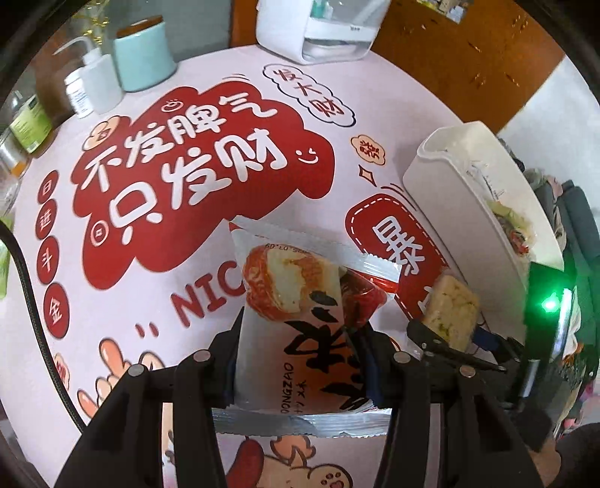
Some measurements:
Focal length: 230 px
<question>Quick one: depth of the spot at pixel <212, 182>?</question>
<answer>The camera is 8.7 inches from the spot at pixel <212, 182>.</answer>
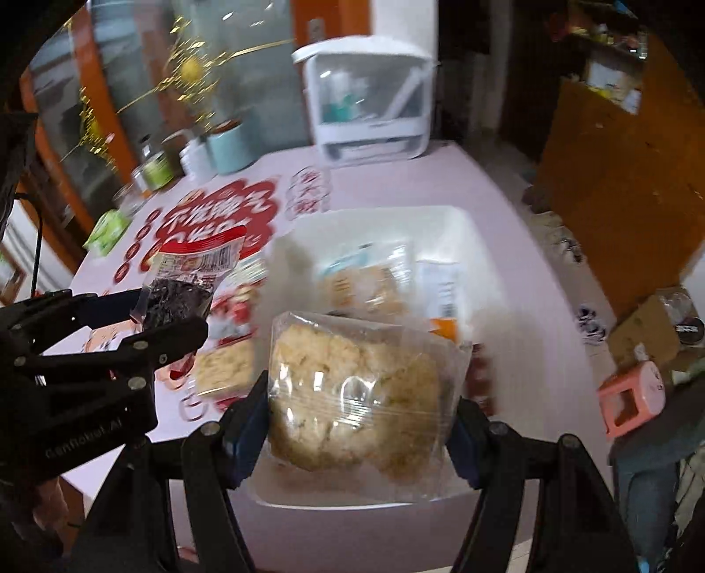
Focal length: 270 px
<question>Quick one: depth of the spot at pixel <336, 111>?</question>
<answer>The camera is 18.6 inches from the spot at pixel <336, 111>.</answer>
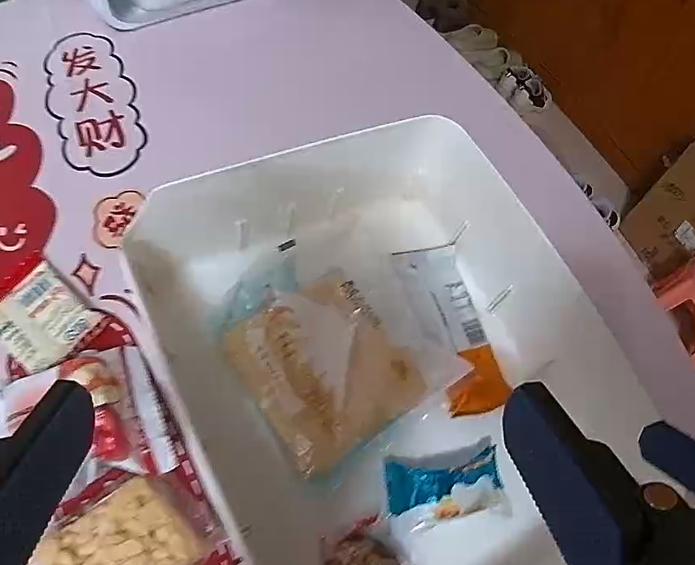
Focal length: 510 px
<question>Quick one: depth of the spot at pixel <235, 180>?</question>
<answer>The camera is 11.6 inches from the spot at pixel <235, 180>.</answer>
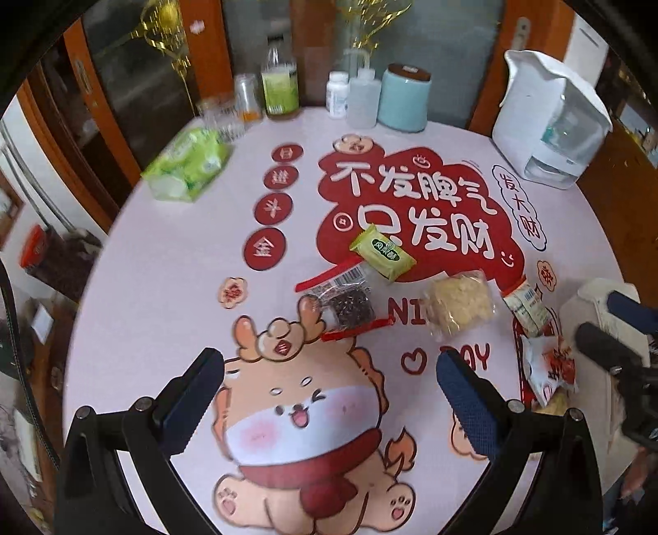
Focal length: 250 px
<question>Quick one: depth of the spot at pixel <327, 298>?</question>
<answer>The camera is 10.9 inches from the spot at pixel <327, 298>.</answer>
